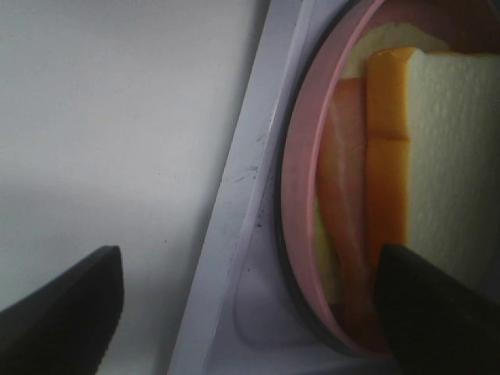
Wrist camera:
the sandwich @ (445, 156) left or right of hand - right
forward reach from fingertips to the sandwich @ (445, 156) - 8.6 cm
